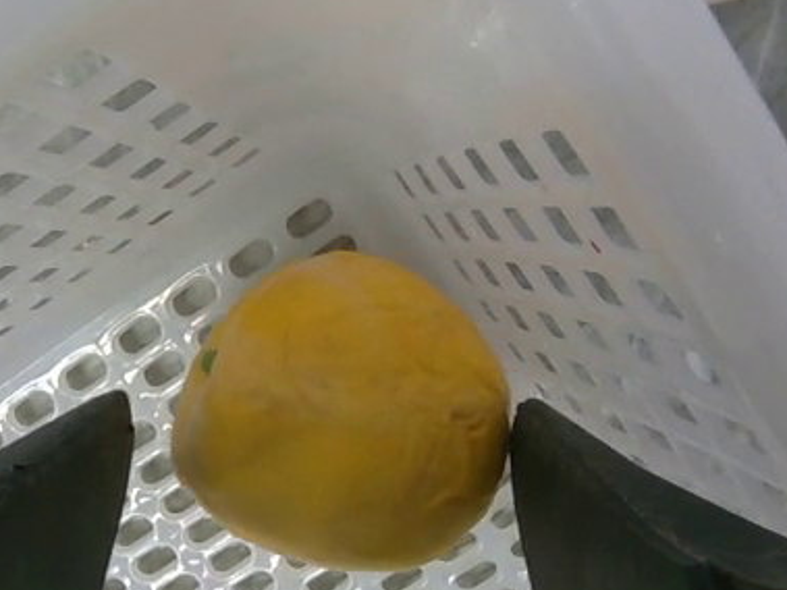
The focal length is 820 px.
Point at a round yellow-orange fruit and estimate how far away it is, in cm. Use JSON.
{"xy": [341, 404], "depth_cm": 12.6}
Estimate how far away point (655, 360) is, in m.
0.11
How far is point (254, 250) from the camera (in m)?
0.18
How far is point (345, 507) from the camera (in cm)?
12.8
